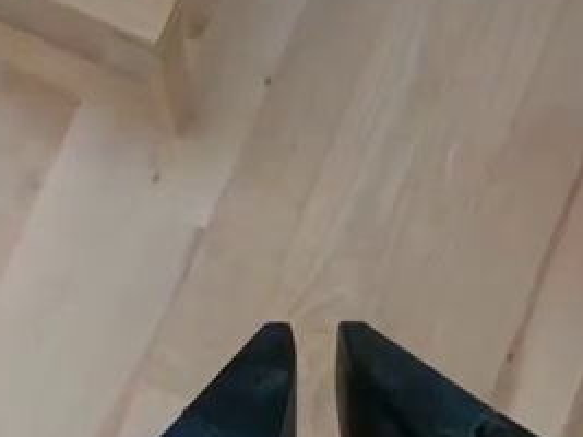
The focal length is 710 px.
Query: What depth would a depth sensor at the camera report for the spot at (376,405)?
Result: 0.080 m
Query: Depth estimate for the spot at (370,119), please.
Result: 0.415 m
Query: Say the depth of the spot at (147,154).
Result: 0.400 m
Query: From where this photo was taken, how far away is the spot at (302,348)?
Result: 0.401 m
Query: From the spot at (370,119), how far is the spot at (457,337)?
Result: 0.136 m
Query: Determine whether the spot at (533,197) is located at a distance greater than 0.7 m from the camera.
Result: No
Query: Quick check: how far is the spot at (560,400) from the spot at (302,348)?
Result: 0.154 m
